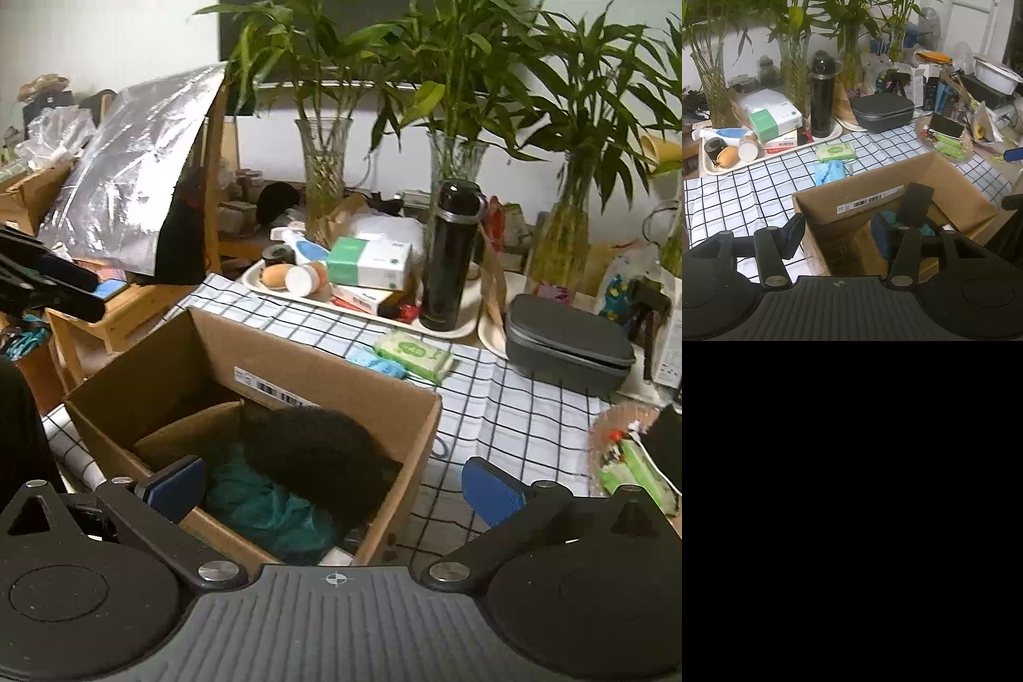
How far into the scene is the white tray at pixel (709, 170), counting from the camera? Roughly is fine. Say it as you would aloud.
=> forty-seven centimetres
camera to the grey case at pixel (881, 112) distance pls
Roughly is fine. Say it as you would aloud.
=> sixty-three centimetres
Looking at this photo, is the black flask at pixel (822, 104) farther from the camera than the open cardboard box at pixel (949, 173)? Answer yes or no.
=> yes
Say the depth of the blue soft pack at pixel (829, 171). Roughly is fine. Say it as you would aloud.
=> fifty-two centimetres
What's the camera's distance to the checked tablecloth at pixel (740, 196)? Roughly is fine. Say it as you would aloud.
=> forty-four centimetres
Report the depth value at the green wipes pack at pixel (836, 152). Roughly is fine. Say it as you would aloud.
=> fifty-seven centimetres
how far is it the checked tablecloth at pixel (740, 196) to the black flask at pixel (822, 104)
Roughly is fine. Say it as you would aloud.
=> thirty-three centimetres
